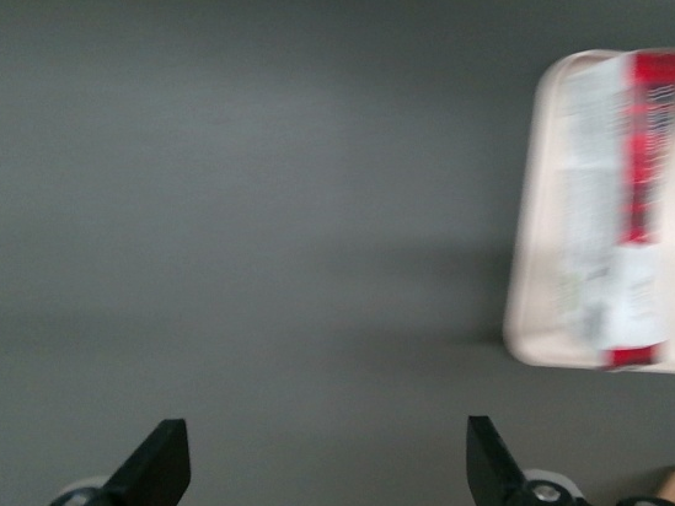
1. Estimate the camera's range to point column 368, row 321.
424 mm.
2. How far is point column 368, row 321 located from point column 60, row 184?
285 mm.
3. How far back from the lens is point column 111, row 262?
421 mm.
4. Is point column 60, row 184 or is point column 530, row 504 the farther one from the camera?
Point column 60, row 184.
